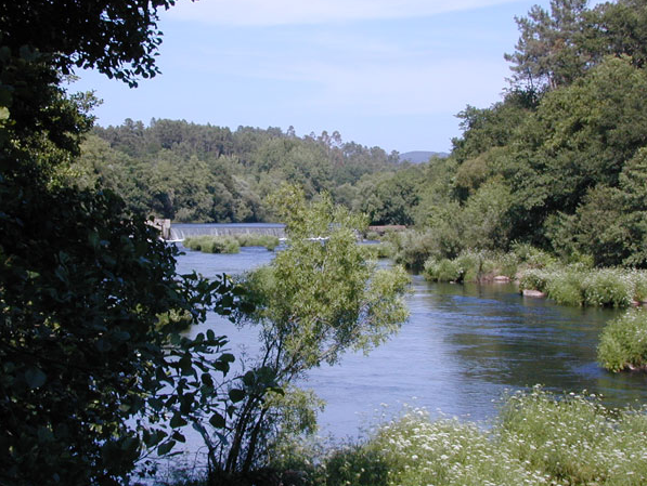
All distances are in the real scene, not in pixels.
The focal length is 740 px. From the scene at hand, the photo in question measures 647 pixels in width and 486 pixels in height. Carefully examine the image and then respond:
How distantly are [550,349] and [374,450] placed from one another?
11850mm

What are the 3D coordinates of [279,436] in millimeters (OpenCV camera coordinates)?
(-623, 2720, 10394)

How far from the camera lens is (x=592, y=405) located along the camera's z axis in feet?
40.2

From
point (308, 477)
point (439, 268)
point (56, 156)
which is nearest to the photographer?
point (308, 477)

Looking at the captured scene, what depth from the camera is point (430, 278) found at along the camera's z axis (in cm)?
4110

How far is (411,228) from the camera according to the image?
57.1 metres

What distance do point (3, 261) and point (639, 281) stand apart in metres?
30.5

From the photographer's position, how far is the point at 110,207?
418cm

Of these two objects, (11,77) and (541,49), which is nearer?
(11,77)

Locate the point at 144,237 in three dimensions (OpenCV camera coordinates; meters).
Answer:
(-0.97, -0.03, 4.02)

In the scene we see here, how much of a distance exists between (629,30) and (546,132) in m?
17.0

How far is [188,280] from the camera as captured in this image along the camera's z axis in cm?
356

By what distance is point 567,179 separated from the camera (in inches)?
1611

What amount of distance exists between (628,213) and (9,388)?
36049 mm

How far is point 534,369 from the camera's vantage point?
1842 cm

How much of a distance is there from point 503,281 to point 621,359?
874 inches

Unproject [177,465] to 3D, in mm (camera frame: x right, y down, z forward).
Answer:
(-2067, 3154, 10451)

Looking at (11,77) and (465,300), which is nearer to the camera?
(11,77)

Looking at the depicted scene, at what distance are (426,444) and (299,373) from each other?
2.28 meters

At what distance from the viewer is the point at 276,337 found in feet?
36.9

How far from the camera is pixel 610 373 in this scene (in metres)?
17.9

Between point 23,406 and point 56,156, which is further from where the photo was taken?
point 56,156

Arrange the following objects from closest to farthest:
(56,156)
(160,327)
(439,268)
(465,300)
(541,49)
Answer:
(160,327)
(56,156)
(465,300)
(439,268)
(541,49)
